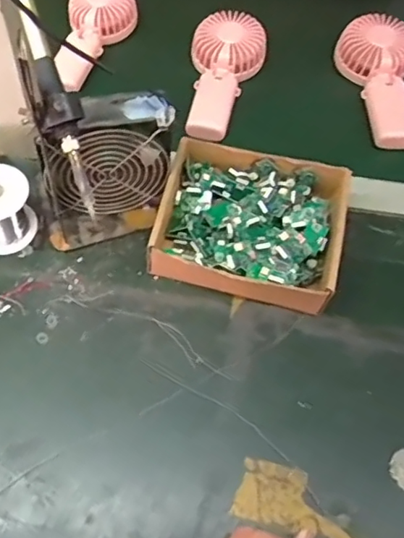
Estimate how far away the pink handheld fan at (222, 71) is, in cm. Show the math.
Edge pixels: (229, 10), (219, 142)
True span ≈ 15.7 cm
Apparent span = sqrt((229 - 219)^2 + (142 - 10)^2) = 132 px
Focal length ≈ 560 px
Distance = focal length * true span / apparent span = 560 * 15.7 / 132 = 66.6 cm
